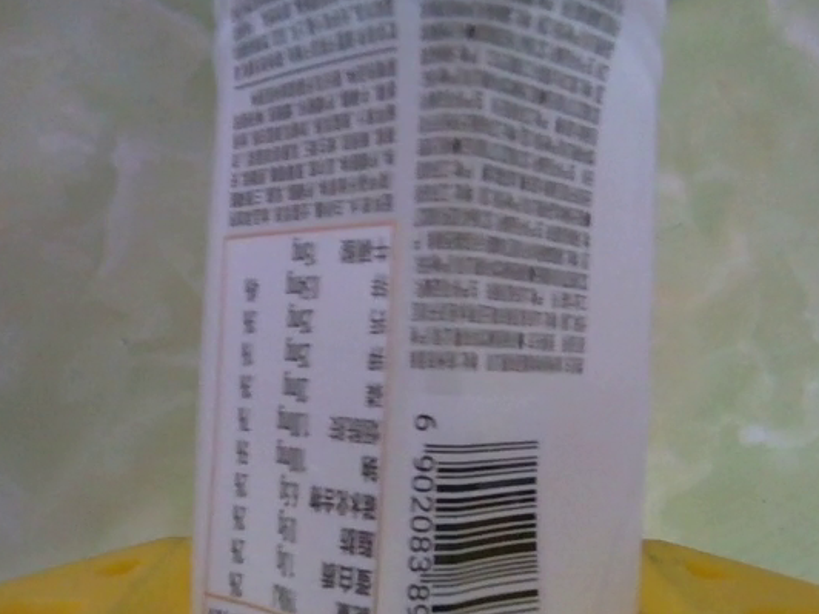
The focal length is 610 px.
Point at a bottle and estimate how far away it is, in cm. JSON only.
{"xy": [424, 380], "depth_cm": 6.6}
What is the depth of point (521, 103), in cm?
6.8
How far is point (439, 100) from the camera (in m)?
0.066
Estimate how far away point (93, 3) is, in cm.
12.3
